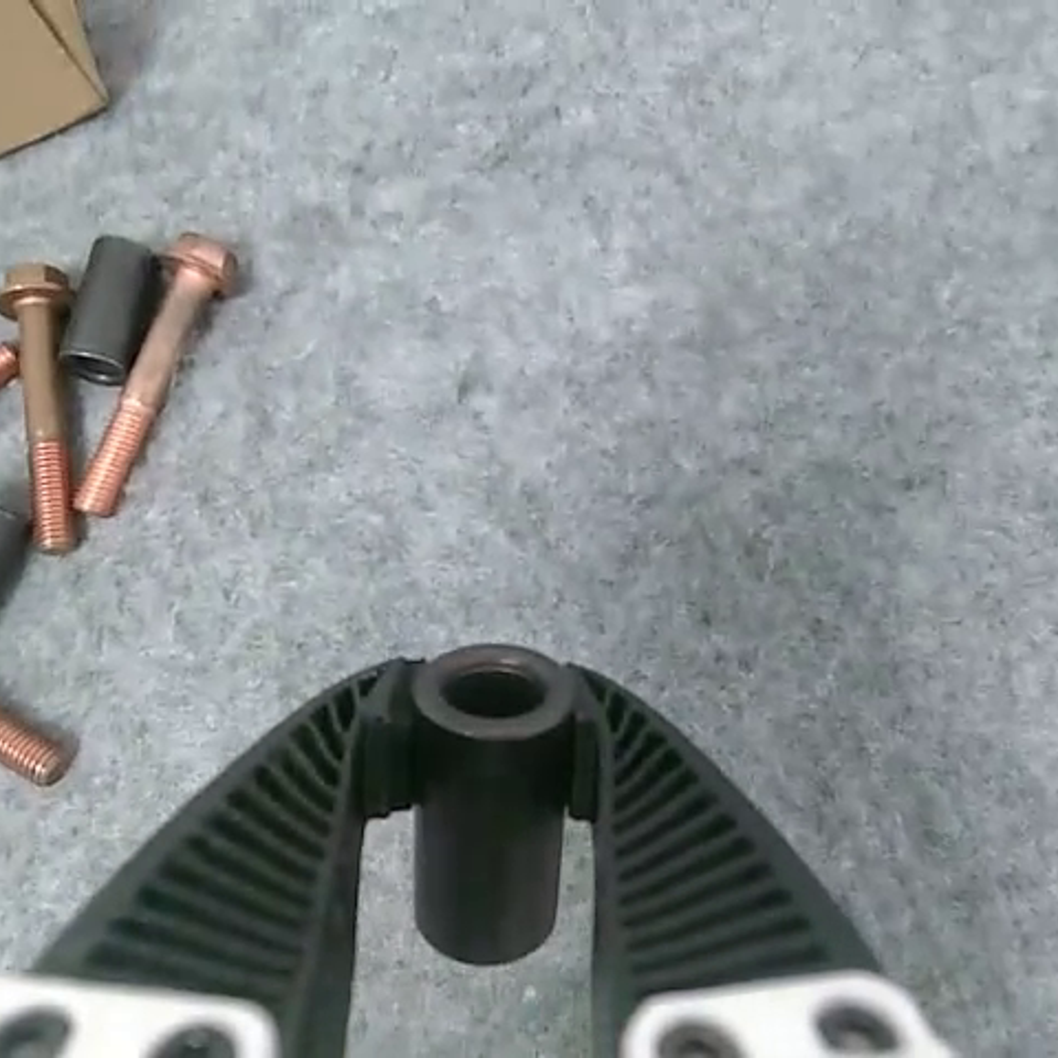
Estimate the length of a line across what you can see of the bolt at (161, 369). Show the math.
True size ≈ 7.4 cm
Endpoints: (109, 514), (209, 239)
Size in pixels = √((209 − 109)² + (514 − 239)²) = 293 px
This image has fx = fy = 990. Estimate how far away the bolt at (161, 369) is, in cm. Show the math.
Depth = focal length × true size / size in pixels = 990 × 7.4 / 293 = 25.0 cm
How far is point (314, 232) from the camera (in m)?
0.268
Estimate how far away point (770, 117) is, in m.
0.267
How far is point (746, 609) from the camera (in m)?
0.229
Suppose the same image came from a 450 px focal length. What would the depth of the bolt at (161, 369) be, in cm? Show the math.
Depth = focal length × true size / size in pixels = 450 × 7.4 / 293 = 11.4 cm
